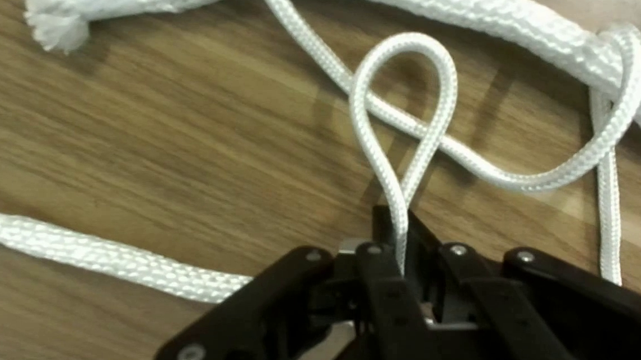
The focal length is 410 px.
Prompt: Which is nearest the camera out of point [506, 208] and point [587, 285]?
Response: Point [587, 285].

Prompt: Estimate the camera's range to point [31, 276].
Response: 7.1 in.

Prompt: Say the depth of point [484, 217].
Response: 6.8 in.

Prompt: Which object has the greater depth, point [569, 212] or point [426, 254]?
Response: Point [569, 212].

